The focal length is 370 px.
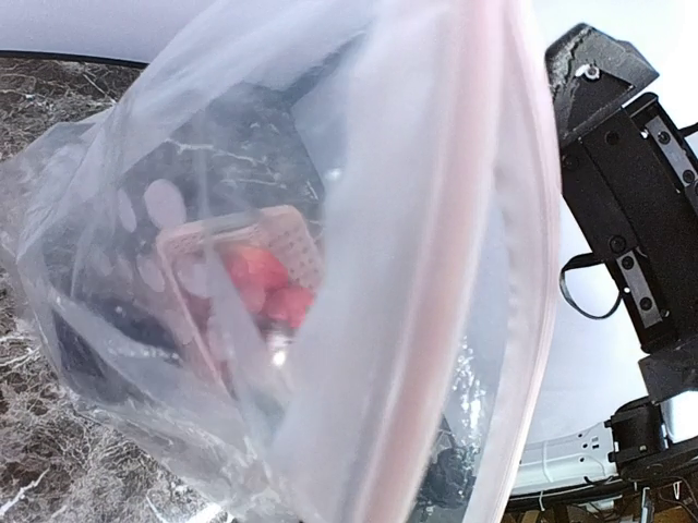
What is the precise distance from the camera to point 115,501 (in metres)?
0.25

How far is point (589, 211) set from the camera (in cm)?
13.0

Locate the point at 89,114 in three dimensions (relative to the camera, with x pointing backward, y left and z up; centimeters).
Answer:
(-36.6, 30.8, 18.3)

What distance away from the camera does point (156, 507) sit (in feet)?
0.90

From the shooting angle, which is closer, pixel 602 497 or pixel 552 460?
pixel 552 460

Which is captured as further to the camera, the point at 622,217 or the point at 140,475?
the point at 140,475

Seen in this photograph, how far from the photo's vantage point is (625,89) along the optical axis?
0.326 feet

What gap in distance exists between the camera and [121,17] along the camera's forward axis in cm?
36.8

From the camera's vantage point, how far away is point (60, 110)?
1.091ft

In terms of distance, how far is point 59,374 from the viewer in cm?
25.9

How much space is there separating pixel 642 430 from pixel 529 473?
155mm

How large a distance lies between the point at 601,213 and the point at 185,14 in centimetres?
55.8

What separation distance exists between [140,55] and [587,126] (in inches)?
22.74

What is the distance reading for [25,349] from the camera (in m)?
0.24

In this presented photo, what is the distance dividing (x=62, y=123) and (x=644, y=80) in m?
0.50

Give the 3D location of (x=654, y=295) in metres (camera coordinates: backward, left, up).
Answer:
(-0.117, -0.131, -0.014)

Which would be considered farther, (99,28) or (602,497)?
(602,497)

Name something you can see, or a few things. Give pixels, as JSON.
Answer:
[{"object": "zipper", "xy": [513, 219]}]
